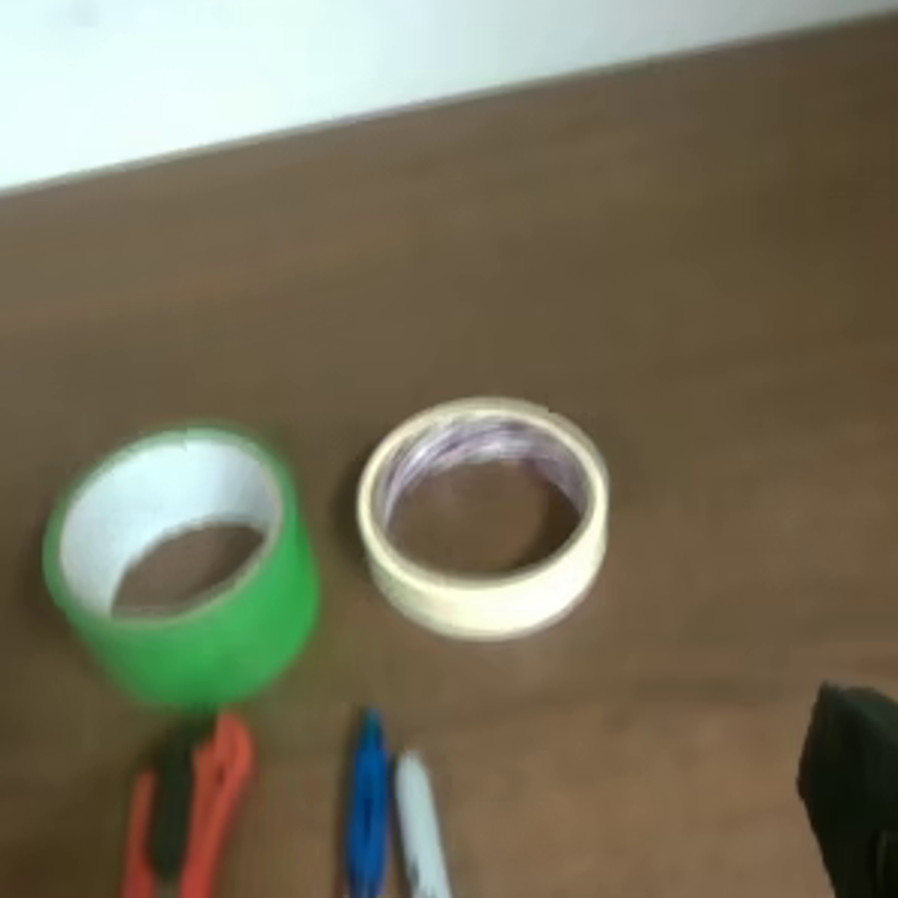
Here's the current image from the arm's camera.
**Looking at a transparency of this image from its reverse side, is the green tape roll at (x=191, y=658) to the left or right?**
Right

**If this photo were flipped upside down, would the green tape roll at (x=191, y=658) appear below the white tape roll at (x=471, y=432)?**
No

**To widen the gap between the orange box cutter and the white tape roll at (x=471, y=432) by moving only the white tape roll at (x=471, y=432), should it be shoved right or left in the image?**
Right

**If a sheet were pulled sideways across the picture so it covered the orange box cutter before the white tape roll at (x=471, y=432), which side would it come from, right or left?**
Left

